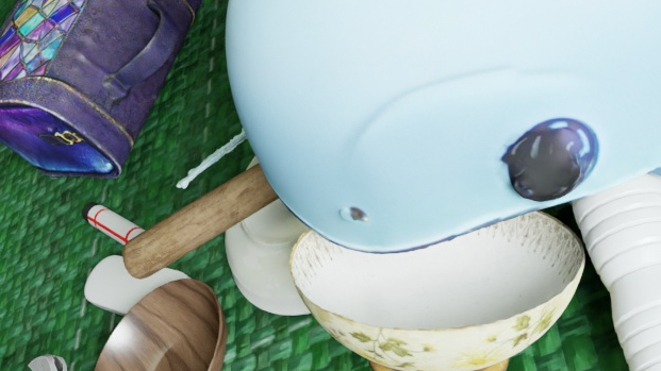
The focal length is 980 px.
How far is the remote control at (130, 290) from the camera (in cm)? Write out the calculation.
Edge pixels: (104, 257), (187, 277)
Physical span across the view ≈ 6.5 cm
Apparent span = sqrt((187 - 104)^2 + (277 - 257)^2) = 85 px
Depth = focal length * physical span / apparent span = 980 * 6.5 / 85 = 74.9 cm
